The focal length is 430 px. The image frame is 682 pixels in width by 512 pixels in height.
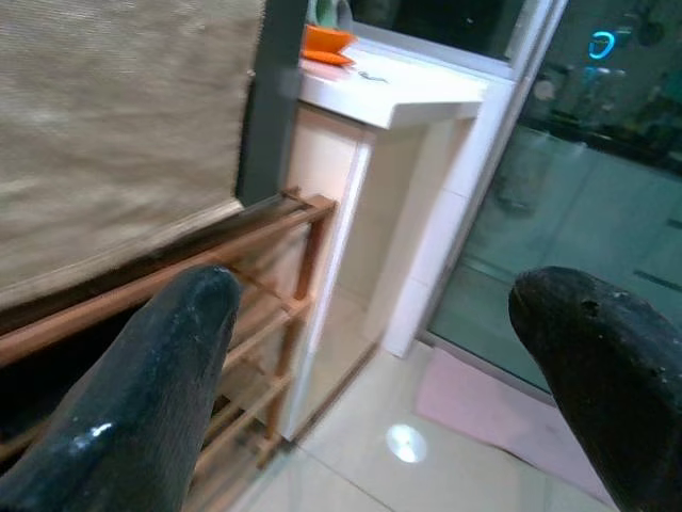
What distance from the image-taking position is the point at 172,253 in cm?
42.3

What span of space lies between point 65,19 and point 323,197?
1.443 ft

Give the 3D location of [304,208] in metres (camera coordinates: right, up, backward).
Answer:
(-0.055, 0.065, -0.640)

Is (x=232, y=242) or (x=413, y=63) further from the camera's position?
(x=413, y=63)

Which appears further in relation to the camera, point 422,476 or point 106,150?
point 422,476

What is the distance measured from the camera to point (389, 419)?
1.07m

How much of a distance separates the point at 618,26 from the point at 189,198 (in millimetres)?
1040

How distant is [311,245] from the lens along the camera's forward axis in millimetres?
691

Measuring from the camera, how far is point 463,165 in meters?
1.04

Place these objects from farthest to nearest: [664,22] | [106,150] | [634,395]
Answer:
[664,22], [106,150], [634,395]

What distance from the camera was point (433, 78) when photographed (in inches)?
39.08

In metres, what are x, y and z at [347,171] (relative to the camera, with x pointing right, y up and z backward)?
(0.010, 0.121, -0.642)

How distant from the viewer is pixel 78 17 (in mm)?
256

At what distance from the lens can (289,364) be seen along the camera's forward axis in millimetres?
819

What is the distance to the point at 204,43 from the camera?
34.1cm

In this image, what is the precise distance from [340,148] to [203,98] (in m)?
0.29

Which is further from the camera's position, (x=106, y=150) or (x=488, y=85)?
(x=488, y=85)

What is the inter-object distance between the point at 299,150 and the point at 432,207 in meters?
0.51

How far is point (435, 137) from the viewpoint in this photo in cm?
86.7

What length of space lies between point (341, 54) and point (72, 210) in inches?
29.24

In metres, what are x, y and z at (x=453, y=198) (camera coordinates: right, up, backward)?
(0.280, 0.133, -1.069)

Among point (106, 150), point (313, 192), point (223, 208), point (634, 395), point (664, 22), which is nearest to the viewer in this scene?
point (634, 395)
